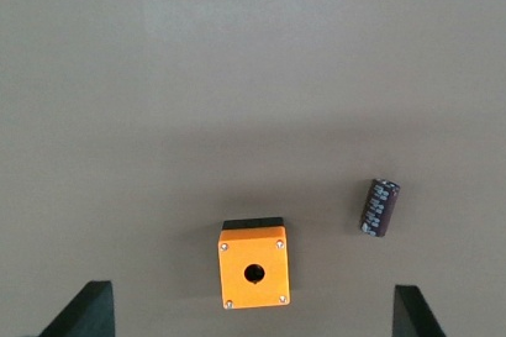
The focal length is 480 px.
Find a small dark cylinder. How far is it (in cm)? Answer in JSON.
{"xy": [380, 206], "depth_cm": 54.1}
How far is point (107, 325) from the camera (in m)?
0.147
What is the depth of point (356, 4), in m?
0.530
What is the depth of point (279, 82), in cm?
53.9
